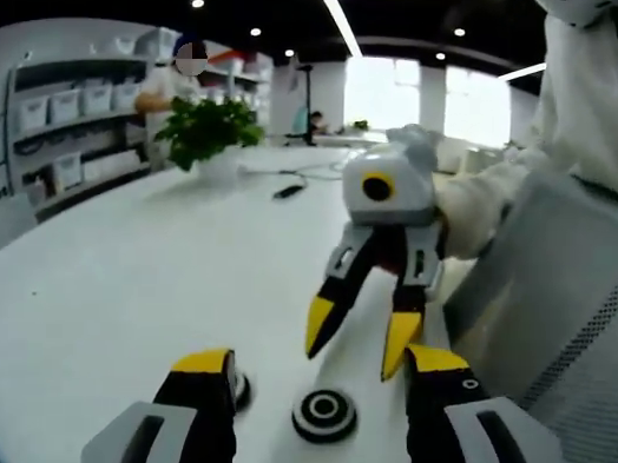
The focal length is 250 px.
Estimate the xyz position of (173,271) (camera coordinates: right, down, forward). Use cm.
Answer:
(-19.3, 5.7, 31.9)

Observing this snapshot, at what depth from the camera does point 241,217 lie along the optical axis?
0.51 metres

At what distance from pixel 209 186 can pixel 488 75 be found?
5927mm

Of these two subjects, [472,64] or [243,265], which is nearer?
[243,265]

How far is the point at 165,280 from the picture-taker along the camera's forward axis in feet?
0.98

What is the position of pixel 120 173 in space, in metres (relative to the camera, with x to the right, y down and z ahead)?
(-1.809, -0.556, 1.870)

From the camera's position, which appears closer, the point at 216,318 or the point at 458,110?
the point at 216,318

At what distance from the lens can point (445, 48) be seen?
3.23 m

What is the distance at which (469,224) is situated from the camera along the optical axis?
21.8 cm

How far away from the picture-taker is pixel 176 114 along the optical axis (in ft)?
2.15

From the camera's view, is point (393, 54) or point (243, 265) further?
point (393, 54)

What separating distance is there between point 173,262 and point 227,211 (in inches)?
8.71

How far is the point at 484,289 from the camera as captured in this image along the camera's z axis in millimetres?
219

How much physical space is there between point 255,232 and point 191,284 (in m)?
0.17

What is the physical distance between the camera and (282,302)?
27.0cm

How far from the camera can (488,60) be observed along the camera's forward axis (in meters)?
3.05

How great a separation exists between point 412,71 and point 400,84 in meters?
0.42
